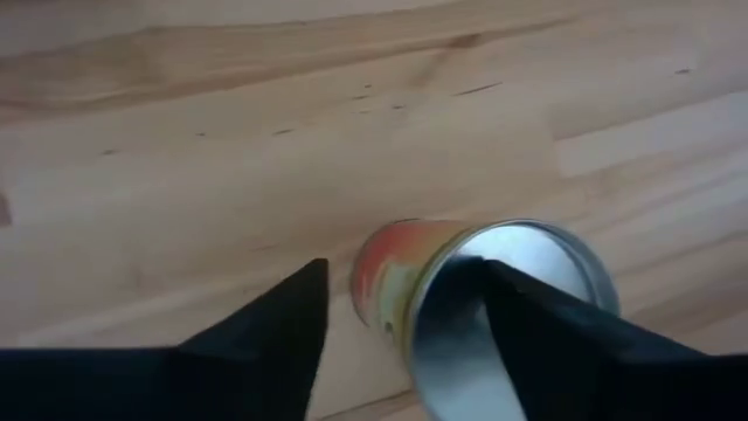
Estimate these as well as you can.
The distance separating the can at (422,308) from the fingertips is 0.5 in.
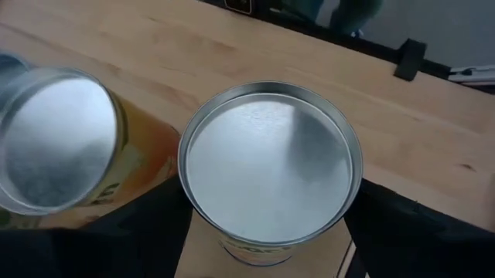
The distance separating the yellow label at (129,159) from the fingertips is 2.9 in.
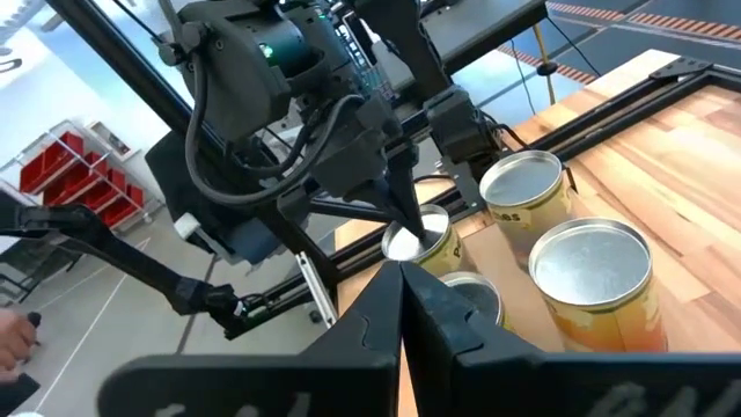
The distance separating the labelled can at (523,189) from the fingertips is 9.5 in.
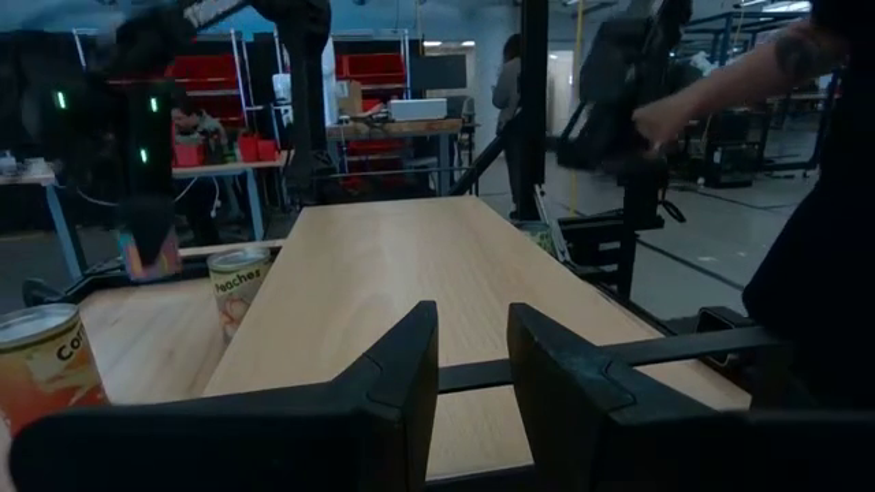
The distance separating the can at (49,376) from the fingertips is 16.3 in.
